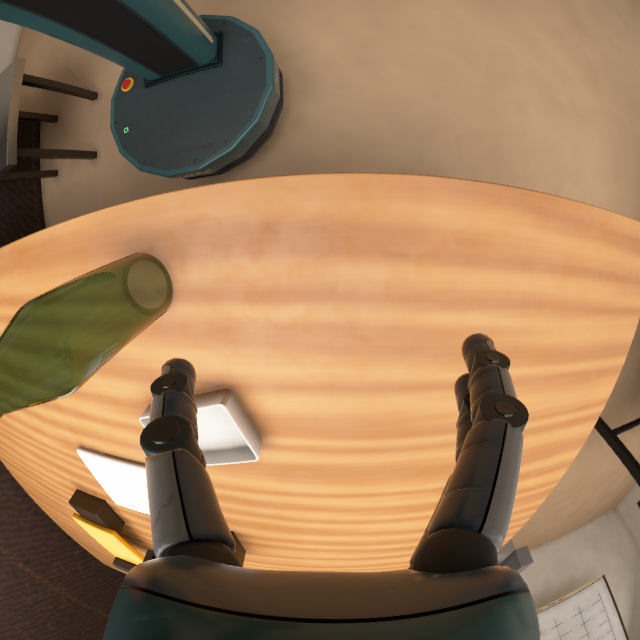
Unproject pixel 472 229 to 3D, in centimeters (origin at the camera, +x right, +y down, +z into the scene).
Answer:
(13.3, -7.9, 22.3)

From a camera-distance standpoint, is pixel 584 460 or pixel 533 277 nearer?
pixel 533 277

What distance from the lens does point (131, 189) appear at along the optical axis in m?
0.887

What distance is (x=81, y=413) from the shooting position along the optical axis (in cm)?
34.0

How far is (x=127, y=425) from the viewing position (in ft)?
1.107

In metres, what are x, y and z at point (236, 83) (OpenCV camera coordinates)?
(-0.215, -0.609, 0.559)

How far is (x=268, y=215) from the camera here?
226mm

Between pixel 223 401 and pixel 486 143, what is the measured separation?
1.111 metres

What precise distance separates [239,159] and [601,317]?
92.4 centimetres

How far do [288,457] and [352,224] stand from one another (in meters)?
0.281

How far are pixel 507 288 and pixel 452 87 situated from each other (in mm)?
948

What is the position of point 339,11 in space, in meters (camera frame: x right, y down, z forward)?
(0.068, -1.076, 0.609)

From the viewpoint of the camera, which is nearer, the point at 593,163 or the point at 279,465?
the point at 279,465

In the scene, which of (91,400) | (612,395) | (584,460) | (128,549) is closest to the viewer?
(91,400)

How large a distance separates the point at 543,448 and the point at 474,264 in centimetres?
35.0

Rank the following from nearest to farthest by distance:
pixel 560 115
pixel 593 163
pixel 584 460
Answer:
pixel 560 115 → pixel 593 163 → pixel 584 460

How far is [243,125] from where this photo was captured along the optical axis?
609mm

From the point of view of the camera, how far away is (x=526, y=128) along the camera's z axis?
29.09 inches

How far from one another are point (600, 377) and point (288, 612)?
0.495m

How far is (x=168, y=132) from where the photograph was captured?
60.8 centimetres

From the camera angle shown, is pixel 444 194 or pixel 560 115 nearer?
pixel 444 194

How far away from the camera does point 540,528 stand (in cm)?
201.0

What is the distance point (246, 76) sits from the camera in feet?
1.808
